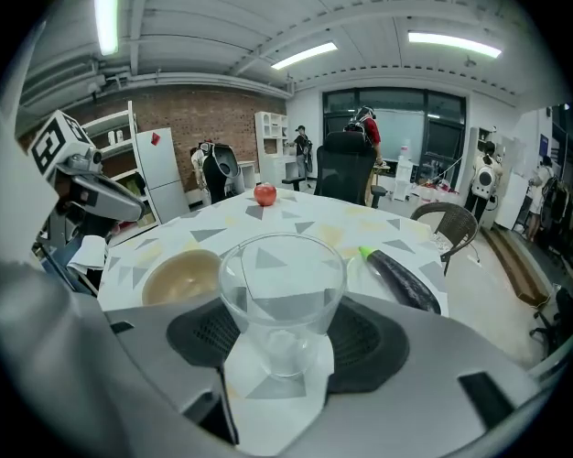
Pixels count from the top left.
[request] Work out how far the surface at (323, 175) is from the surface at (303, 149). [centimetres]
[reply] 267.4 cm.
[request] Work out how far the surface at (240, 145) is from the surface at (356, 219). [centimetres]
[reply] 354.7 cm.
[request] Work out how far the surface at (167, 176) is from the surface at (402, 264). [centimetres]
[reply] 264.2 cm.
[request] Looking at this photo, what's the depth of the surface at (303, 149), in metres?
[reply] 3.282 m.
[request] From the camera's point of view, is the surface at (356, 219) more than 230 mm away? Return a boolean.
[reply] True
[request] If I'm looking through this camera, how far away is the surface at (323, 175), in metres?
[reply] 1.138 m.
